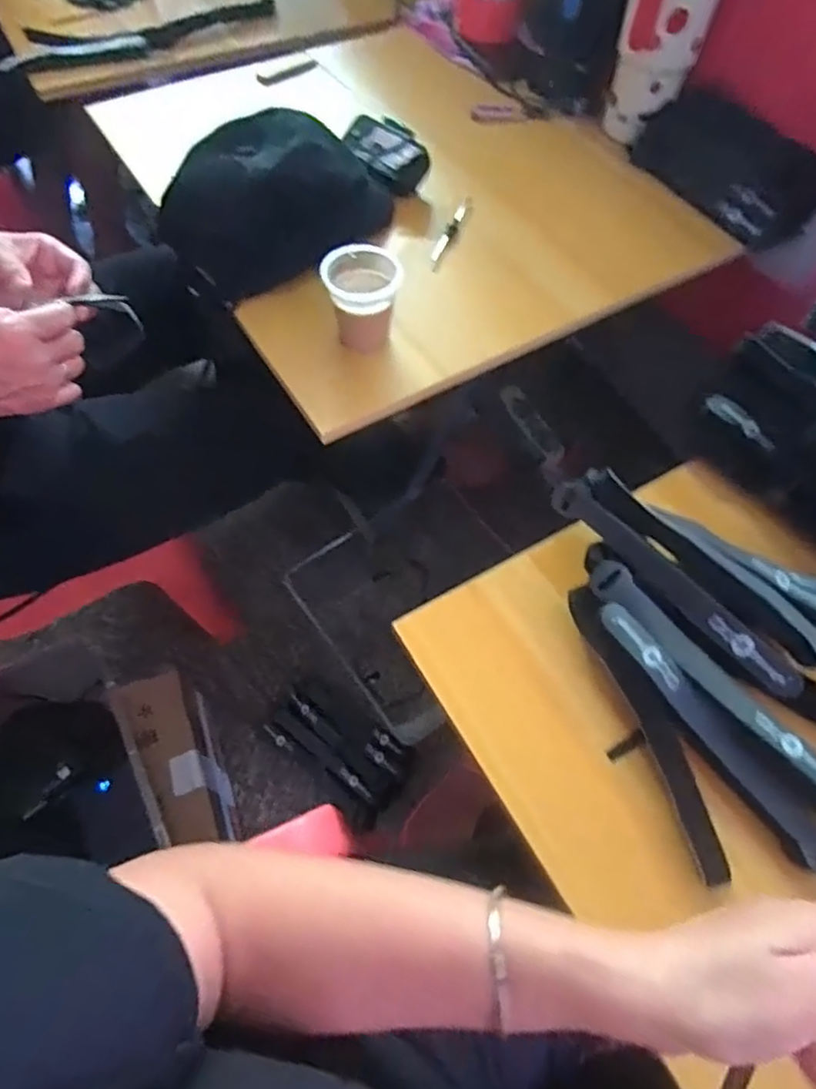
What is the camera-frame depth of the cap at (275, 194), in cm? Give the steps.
Edges: (167, 246), (353, 153)
Real size across the line of sight: about 19.6 cm
Size in the image = sqrt((353 - 167)^2 + (246 - 153)^2) = 208 px
Focal length: about 610 px
Distance = focal length * real size / size in the image = 610 * 19.6 / 208 = 57.5 cm
